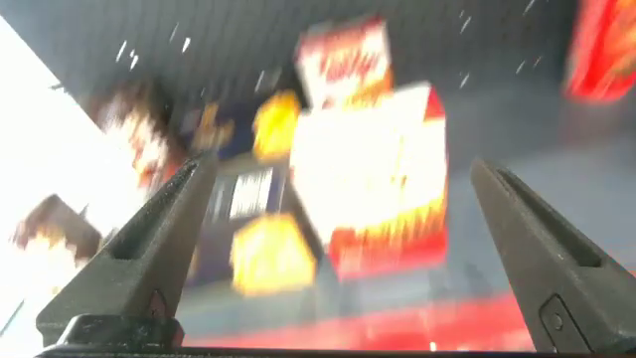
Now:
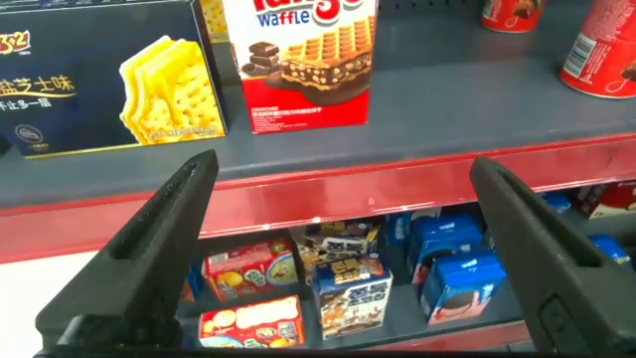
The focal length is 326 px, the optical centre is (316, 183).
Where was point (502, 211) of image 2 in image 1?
on the gripper
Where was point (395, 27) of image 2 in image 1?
[464, 109]
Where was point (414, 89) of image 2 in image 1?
hidden
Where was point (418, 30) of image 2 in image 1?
[490, 110]
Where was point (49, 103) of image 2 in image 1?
hidden
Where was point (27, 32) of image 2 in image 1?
hidden
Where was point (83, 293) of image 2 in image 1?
on the gripper
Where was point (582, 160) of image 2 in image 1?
out of view
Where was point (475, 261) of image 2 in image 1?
hidden
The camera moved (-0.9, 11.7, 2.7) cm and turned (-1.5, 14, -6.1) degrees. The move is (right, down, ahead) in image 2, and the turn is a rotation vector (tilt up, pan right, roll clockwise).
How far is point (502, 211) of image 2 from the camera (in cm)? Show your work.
Match in image 1: it moves with the camera, so can't triangulate
Depth by eye ≈ 10.1 cm
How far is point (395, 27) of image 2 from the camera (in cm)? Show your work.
Match in image 1: (464, 109)
Lens distortion: small
With the camera's turn undone = (464, 109) rotated by (1.5, -14, 6.1) degrees = (383, 117)
Shift in y = 117 - 27 = 90 px
Pixels from centre = 117 - 183 = -66 px
Depth = (focal length × move down - pixels from centre × move ahead) / shift = (326 × 11.7 - (-66) × 2.7) / 90 = (3814.2 - (-178.2)) / 90 = 3992.4 / 90 = 44.4 cm
